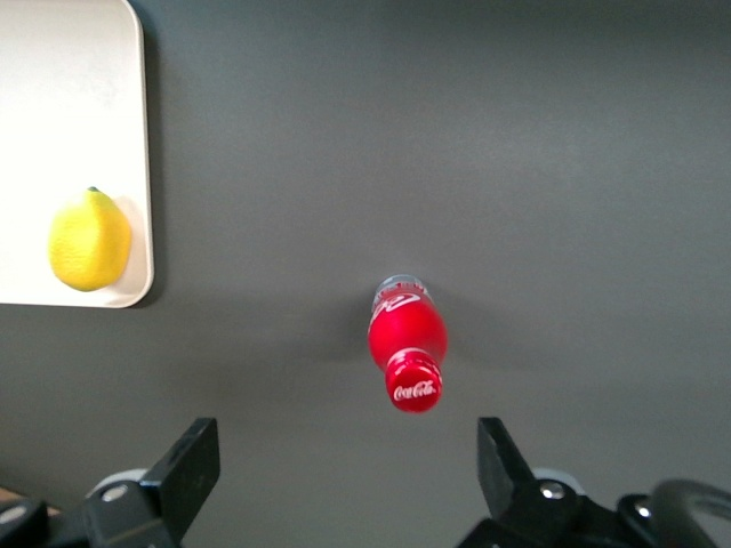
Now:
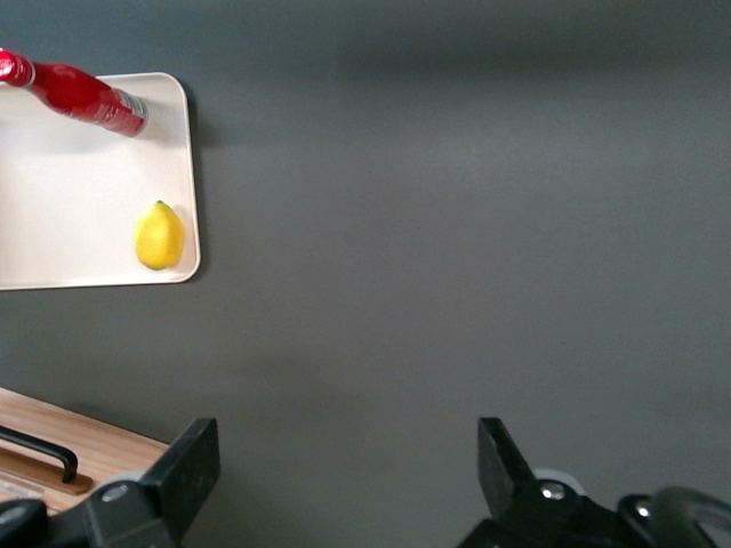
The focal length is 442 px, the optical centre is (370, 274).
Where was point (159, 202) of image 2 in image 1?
[92, 190]
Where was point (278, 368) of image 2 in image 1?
[256, 439]
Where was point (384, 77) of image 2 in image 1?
[450, 26]
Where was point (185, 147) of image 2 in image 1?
[138, 109]
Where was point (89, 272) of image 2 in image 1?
out of view
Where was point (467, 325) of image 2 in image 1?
[532, 403]
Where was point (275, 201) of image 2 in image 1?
[270, 202]
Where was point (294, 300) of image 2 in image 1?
[286, 348]
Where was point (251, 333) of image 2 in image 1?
[222, 389]
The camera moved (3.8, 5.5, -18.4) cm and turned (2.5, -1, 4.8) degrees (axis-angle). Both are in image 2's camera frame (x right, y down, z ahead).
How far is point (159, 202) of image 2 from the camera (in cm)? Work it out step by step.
Match in image 1: (92, 190)
Lens distortion: small
Without the rotation = (92, 190) rotated by (-2.5, 1, -4.8) degrees = (99, 233)
Parallax in x = 99 - 159 = -60 px
Pixels from centre = 99 - 370 = -271 px
Depth = (focal length × move right - pixels from centre × move ahead) / parallax = (442 × 3.8 - (-271) × (-18.4)) / (-60) = (1679.6 - 4986.4) / (-60) = -3306.8 / (-60) = 55.1 cm
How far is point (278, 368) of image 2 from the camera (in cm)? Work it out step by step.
Match in image 1: (256, 439)
Lens distortion: small
Without the rotation = (256, 439) rotated by (-2.5, 1, -4.8) degrees = (277, 469)
Parallax in y = 469 - 368 = 101 px
Pixels from centre = 469 - 274 = 195 px
Depth = (focal length × move down - pixels from centre × move ahead) / parallax = (442 × 5.5 - 195 × (-18.4)) / 101 = (2431 - (-3588)) / 101 = 6019 / 101 = 59.6 cm
